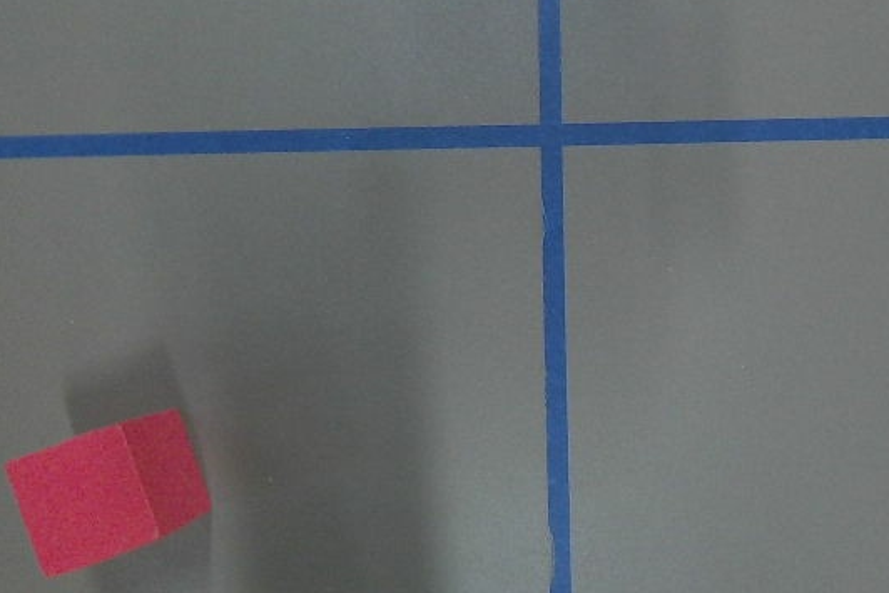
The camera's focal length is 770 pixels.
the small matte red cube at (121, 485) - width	49 millimetres
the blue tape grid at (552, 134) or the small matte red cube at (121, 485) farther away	the blue tape grid
